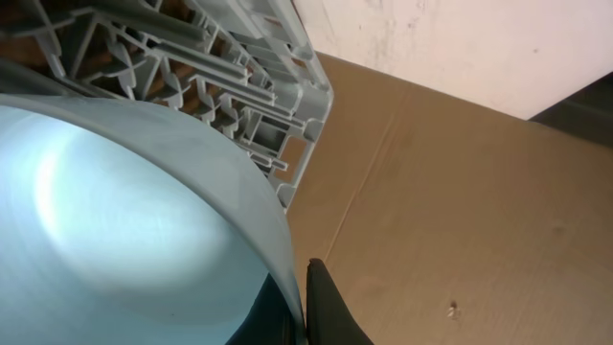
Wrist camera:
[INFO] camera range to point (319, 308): 6.9 cm
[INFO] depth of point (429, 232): 46.4 cm
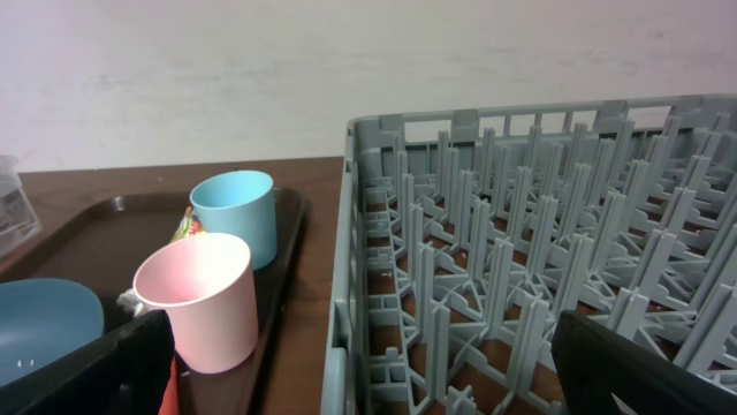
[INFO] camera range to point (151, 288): 25.4 cm
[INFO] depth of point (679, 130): 47.7 cm
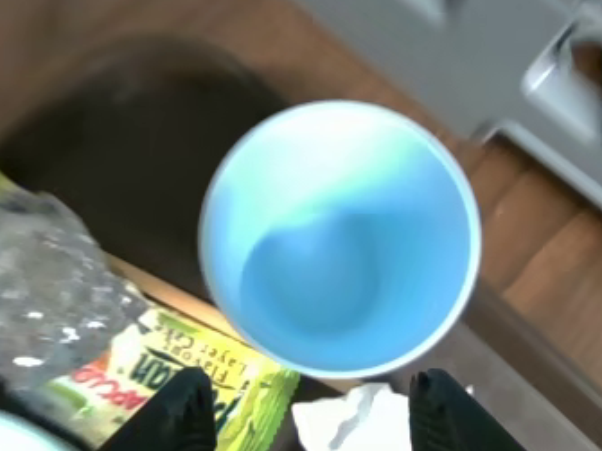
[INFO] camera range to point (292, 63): 26.6 cm
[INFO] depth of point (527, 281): 24.6 cm
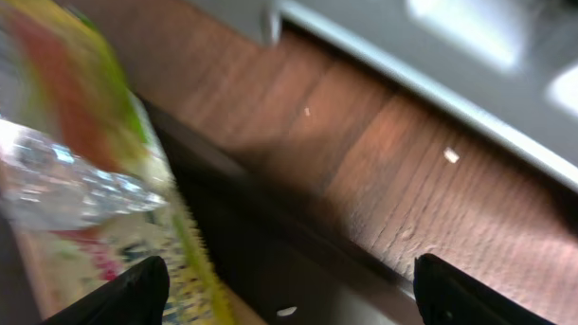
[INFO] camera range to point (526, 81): 7.6 cm
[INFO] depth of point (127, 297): 7.3 cm
